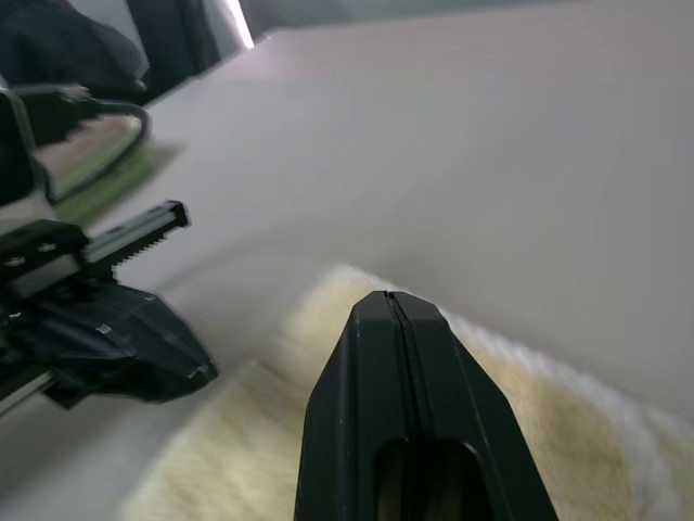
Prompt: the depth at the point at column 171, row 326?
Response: 151 millimeters

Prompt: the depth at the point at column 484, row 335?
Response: 179 millimeters

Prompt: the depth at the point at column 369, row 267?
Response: 232 millimeters

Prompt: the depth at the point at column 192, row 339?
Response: 148 millimeters

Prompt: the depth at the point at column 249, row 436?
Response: 176 millimeters

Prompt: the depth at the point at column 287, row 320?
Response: 215 millimeters

